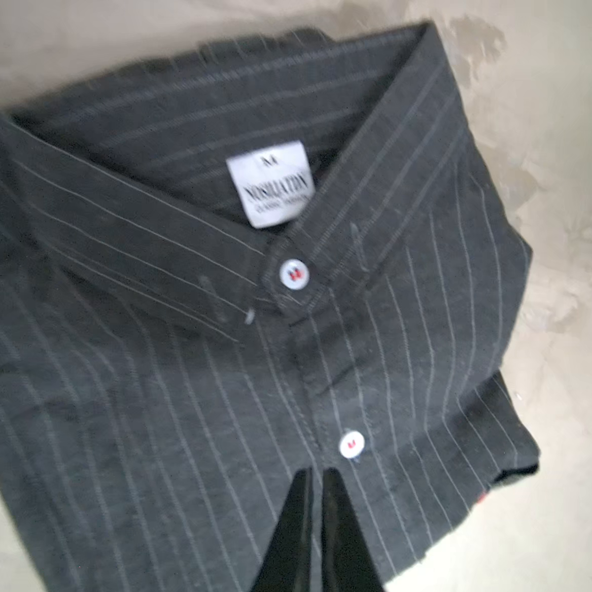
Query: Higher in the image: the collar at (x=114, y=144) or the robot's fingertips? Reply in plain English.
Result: The collar at (x=114, y=144) is higher in the image.
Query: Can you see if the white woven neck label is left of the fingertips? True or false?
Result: True.
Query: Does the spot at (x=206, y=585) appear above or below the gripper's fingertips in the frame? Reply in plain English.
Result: The spot at (x=206, y=585) appears below the gripper's fingertips in the frame.
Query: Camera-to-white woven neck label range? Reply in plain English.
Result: The z-distance from the camera to the white woven neck label is 15 cm.
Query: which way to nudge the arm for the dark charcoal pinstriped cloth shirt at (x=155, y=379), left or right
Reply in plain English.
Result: To bring the tool in line with the dark charcoal pinstriped cloth shirt, nudge it left.
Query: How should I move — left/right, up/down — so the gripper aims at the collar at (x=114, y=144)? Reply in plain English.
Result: In its own frame, the gripper should go toward the collar by 8 cm left and 8 cm up.
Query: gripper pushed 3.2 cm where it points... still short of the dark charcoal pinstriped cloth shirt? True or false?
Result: True.
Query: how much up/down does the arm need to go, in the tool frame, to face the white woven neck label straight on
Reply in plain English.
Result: In the wrist view, the vertical jog that puts the tool tip in line with the white woven neck label is 6 cm up.
